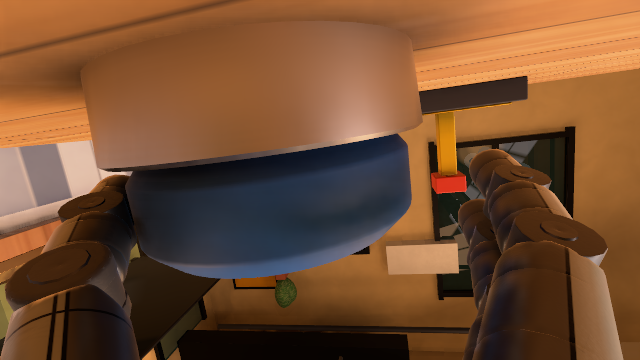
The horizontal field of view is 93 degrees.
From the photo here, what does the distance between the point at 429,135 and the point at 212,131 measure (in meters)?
3.614

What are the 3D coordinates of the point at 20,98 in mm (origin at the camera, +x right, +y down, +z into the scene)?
(-112, -31, 114)

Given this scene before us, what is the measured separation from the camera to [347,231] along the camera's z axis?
8.6 centimetres

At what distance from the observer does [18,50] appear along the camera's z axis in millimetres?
65

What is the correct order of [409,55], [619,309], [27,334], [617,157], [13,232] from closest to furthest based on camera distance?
[27,334] < [409,55] < [13,232] < [617,157] < [619,309]

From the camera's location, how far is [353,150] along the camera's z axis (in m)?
0.088

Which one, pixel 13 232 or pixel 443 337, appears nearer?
pixel 13 232

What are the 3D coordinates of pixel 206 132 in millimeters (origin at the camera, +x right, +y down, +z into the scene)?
(-26, -11, 70)

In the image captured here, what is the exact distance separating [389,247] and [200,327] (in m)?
2.825

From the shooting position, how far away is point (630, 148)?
10.089ft

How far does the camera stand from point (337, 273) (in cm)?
400.3

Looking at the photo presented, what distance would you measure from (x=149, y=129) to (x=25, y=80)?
0.052m

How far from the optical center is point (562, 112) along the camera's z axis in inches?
123.04

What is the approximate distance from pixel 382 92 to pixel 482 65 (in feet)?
0.546

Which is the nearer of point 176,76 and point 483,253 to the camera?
point 176,76

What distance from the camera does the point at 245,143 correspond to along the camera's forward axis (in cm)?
7.0

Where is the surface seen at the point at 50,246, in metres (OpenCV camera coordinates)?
(-0.073, 0.018, 0.082)

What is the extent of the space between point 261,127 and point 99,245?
0.054 m

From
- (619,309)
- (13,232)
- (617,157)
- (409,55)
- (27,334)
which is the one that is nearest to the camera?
(27,334)

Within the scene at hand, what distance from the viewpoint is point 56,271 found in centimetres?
7.0

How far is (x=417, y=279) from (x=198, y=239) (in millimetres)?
4114

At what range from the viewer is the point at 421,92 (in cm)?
41.1

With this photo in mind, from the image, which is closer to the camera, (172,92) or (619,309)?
(172,92)
